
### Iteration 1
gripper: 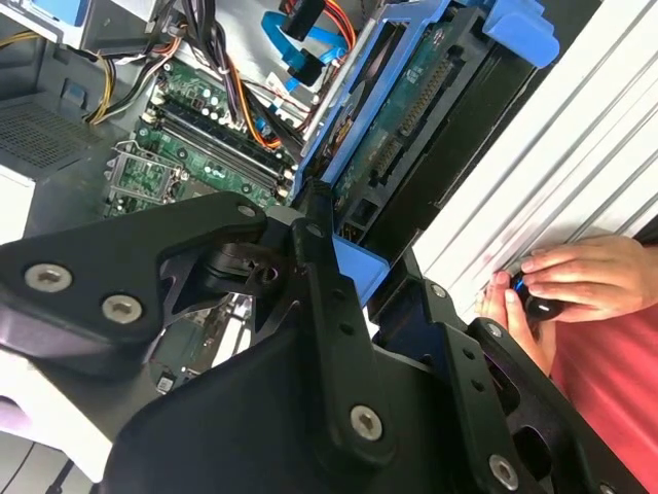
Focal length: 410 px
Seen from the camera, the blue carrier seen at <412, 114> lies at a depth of 118 millimetres.
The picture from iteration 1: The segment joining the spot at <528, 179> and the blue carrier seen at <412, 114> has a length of 384 millimetres.
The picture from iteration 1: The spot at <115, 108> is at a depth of 396 millimetres.

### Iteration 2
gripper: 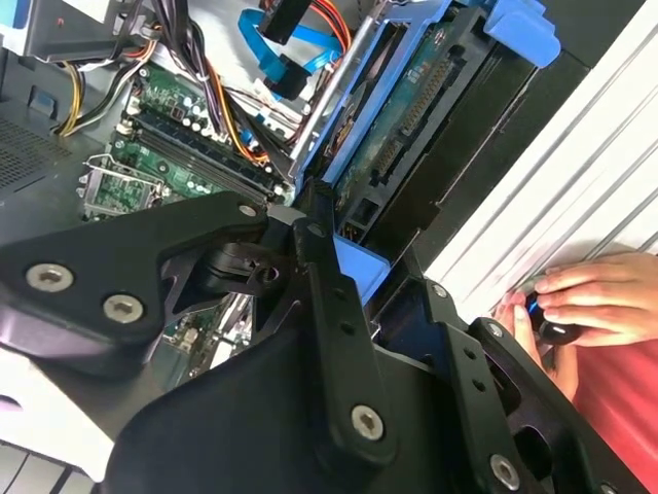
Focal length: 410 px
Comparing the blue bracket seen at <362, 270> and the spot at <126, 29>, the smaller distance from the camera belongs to the blue bracket seen at <362, 270>.
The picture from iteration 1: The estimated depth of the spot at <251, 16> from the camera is 380 millimetres.
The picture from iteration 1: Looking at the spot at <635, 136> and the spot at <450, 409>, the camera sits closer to the spot at <450, 409>.
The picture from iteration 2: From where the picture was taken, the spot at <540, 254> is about 439 millimetres away.
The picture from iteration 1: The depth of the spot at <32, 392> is 62 millimetres.
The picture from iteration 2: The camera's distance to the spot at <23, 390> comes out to 62 millimetres.
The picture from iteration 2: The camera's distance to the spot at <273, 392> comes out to 69 millimetres.
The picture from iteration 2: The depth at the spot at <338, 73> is 225 millimetres.
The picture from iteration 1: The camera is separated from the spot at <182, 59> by 391 millimetres.
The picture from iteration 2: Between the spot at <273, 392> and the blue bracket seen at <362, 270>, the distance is 60 millimetres.
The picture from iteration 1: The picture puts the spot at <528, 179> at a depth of 445 millimetres.
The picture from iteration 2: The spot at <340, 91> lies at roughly 225 millimetres from the camera.
